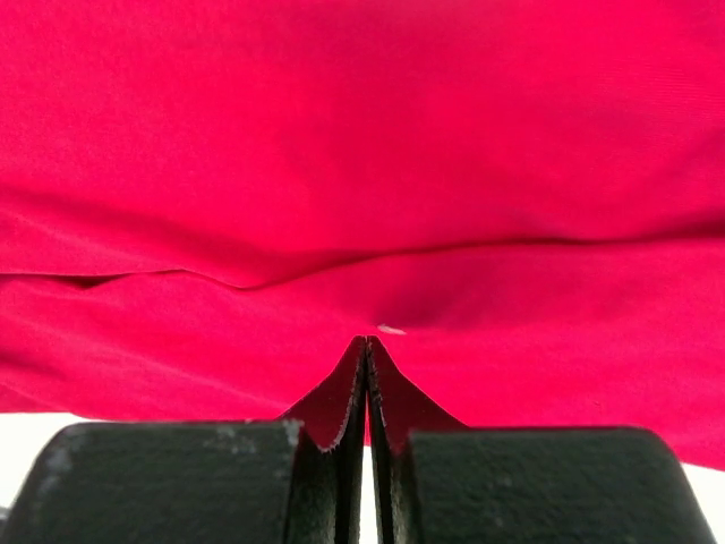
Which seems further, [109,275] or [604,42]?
[109,275]

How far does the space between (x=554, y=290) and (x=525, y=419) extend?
0.071m

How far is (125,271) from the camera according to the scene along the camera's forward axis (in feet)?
0.534

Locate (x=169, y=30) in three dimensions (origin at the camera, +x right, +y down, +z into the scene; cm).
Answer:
(-4.9, -6.0, 10.6)

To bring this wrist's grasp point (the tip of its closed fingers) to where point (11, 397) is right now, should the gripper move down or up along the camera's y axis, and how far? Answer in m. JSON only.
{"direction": "down", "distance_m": 0.047}

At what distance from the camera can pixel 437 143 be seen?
4.51 inches

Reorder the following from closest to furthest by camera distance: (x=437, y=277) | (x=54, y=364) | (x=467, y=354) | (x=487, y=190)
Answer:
(x=487, y=190) → (x=437, y=277) → (x=467, y=354) → (x=54, y=364)

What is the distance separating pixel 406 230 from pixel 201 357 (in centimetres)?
11.3

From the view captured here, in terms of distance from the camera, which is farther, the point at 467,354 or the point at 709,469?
the point at 709,469

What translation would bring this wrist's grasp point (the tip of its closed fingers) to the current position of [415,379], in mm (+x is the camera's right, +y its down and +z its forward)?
(19, 22, 31)

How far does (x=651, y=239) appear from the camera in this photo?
0.121 meters

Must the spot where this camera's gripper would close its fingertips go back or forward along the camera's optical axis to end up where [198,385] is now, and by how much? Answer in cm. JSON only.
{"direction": "forward", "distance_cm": 6.1}

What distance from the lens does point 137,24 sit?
10.6cm

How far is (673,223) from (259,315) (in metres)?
0.135

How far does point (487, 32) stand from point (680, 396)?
0.143 meters

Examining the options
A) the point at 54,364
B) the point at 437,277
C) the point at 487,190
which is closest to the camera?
the point at 487,190

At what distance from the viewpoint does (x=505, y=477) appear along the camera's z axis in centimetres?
3.1

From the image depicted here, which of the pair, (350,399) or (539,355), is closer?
(350,399)

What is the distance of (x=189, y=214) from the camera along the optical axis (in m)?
0.142

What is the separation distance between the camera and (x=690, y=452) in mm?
177

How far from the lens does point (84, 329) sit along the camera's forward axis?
19.0 centimetres

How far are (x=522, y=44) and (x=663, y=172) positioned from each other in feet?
0.158

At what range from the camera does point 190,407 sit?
0.745ft

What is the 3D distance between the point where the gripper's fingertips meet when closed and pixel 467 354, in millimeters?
41

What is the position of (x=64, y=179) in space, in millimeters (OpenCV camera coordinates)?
(-98, -32, 141)

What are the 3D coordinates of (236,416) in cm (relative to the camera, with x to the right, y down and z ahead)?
(-6.9, 7.0, 22.5)

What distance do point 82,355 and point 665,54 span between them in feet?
0.804
